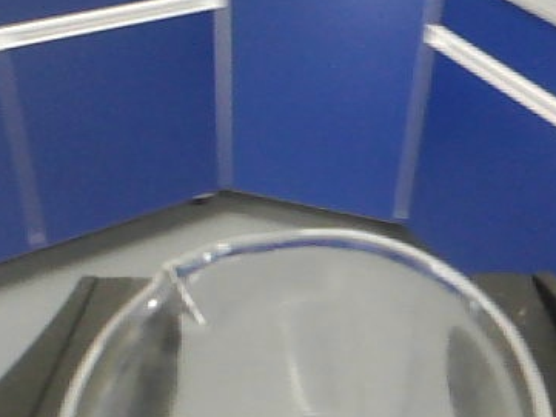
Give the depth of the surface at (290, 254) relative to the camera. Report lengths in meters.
0.11
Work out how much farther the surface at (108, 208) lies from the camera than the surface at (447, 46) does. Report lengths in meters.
0.25
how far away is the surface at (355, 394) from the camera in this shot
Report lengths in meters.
0.11
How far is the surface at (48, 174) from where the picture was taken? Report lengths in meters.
1.39
